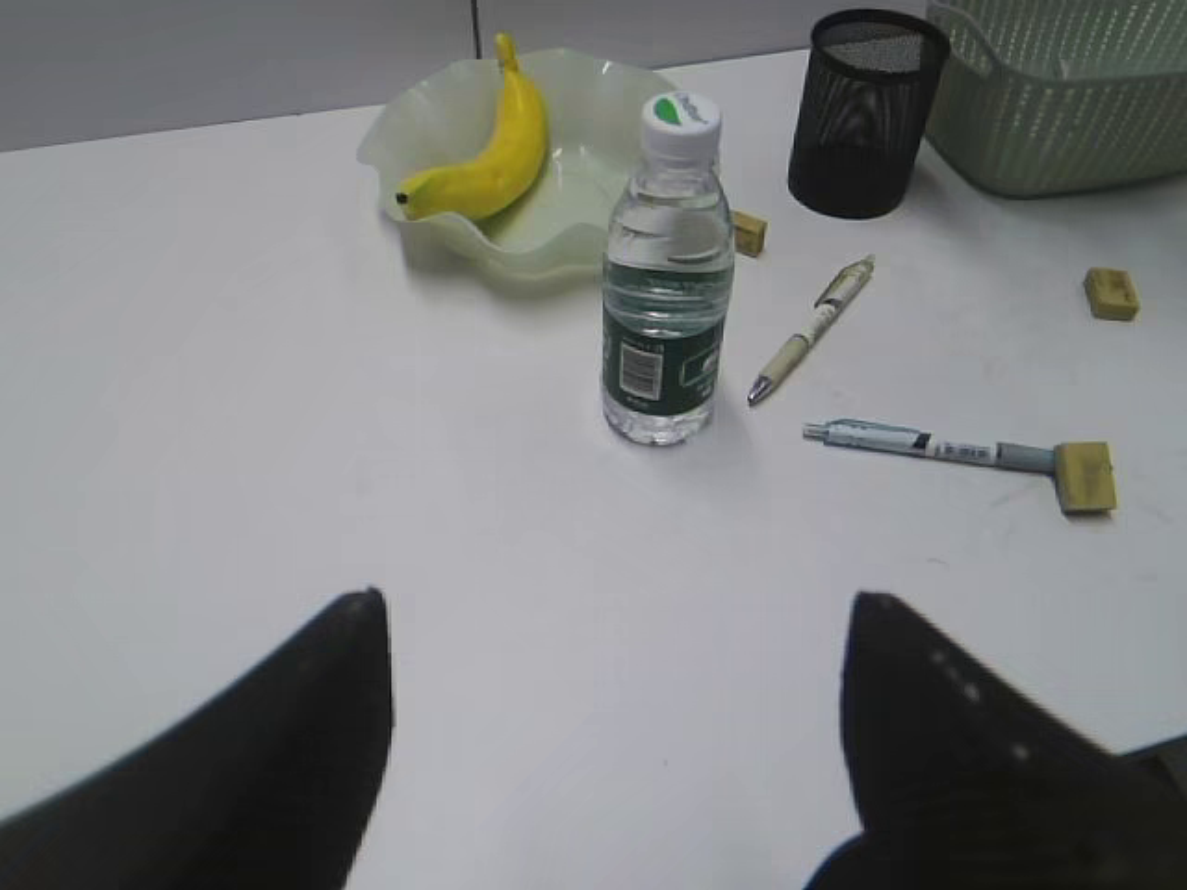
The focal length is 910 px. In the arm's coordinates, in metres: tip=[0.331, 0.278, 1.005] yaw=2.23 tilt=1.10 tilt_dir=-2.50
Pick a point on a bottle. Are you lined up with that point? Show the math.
Bottle: at (670, 251)
Going straight down, the gripper lands: below the image
Offset right in the image ≈ 0.032 m
Offset up in the image ≈ 0.245 m
Image right, in the arm's axes = (cos(yaw), sin(yaw)) = (cos(2.23), sin(2.23)) = (-0.612, 0.790)
Image up, in the arm's axes = (-sin(yaw), cos(yaw)) = (-0.790, -0.612)
Move = offset right × image right + offset up × image up = 0.032 × (-0.612, 0.790) + 0.245 × (-0.790, -0.612) = (-0.213, -0.125) m
Goal = tip + move = (0.331, 0.278) + (-0.213, -0.125) = (0.118, 0.153) m
Length of the move = √((-0.213)² + (-0.125)²) = 0.247 m
Lined up (within 0.02 m)? 0.247 ≥ 0.02, so no
